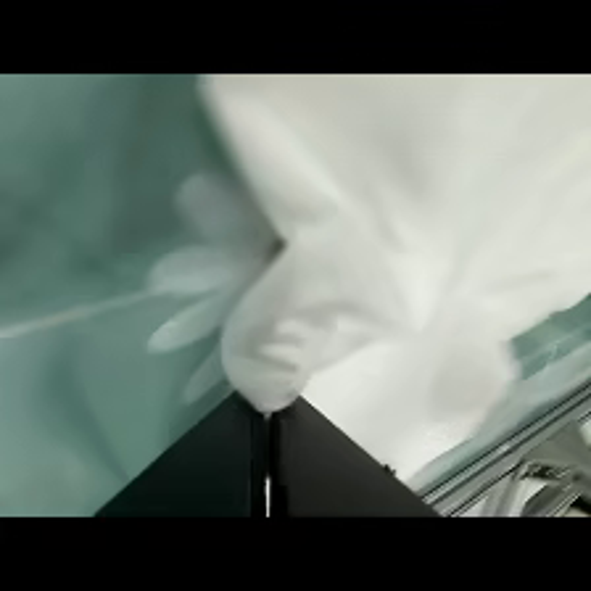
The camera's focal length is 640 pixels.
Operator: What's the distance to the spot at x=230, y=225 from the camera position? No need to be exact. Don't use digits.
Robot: eighteen centimetres
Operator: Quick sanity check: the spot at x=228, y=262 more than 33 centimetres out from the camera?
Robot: no
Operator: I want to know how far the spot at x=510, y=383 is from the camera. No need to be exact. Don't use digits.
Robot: thirty-eight centimetres
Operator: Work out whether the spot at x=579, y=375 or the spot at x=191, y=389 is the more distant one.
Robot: the spot at x=579, y=375
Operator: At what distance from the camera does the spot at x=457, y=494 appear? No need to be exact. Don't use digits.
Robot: forty-one centimetres
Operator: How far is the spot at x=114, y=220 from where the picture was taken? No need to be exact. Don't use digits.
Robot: sixteen centimetres
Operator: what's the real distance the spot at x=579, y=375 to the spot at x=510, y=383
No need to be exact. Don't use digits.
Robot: twelve centimetres
